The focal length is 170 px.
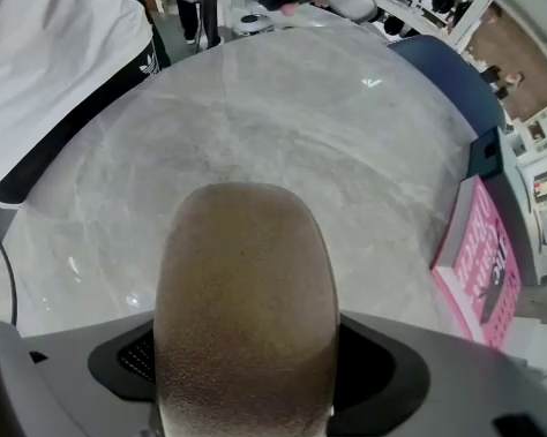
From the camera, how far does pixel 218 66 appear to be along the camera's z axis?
190 mm

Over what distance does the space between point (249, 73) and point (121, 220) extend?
0.764 ft

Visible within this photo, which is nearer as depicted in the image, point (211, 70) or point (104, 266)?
point (104, 266)

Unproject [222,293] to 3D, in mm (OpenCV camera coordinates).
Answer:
(-19, 29, 62)

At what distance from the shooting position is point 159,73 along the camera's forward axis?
0.181 m

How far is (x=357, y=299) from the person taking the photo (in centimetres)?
14.1

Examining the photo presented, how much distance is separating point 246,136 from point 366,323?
175 mm

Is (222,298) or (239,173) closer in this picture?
(222,298)

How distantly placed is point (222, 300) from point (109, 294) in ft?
0.475

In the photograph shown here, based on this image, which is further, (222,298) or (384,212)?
(384,212)

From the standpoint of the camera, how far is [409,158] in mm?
186

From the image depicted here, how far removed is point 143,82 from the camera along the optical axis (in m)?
0.173

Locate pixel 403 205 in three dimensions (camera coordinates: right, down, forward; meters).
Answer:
(0.140, -0.014, 0.168)

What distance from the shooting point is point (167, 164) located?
146mm

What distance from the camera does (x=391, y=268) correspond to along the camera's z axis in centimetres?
15.2

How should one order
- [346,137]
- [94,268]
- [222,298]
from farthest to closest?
[346,137], [94,268], [222,298]

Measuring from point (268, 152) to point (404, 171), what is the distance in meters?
0.160

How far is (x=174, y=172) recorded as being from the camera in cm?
14.5

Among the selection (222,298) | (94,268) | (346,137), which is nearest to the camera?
(222,298)

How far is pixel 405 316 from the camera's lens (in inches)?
5.63

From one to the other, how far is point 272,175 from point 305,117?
0.278 feet

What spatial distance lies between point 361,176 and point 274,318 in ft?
0.529

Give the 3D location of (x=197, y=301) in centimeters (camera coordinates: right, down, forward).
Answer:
(-2.9, 3.2, 5.9)
